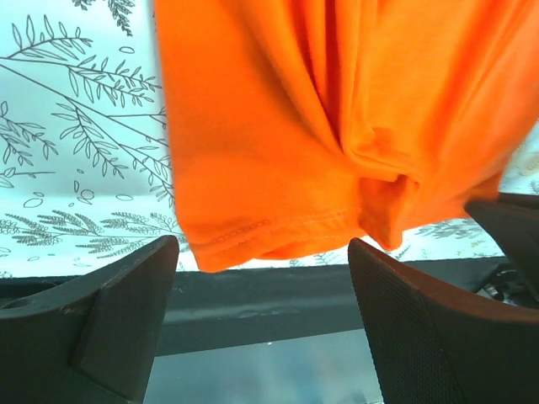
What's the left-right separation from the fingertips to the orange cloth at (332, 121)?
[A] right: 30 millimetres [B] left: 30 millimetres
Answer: A
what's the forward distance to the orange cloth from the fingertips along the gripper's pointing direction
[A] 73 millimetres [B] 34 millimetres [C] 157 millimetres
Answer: B
